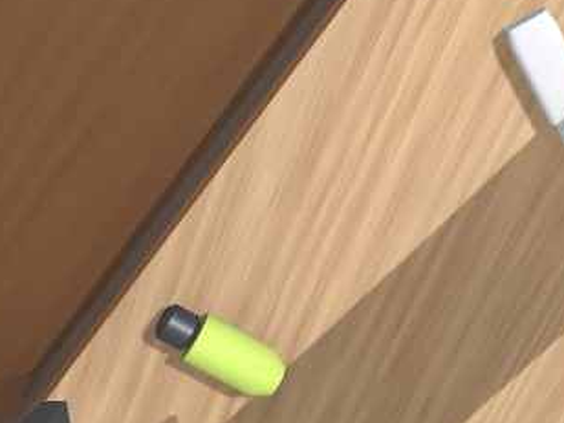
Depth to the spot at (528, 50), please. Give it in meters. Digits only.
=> 0.292
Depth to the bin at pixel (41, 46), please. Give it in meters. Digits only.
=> 0.310
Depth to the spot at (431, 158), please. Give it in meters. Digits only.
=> 0.319
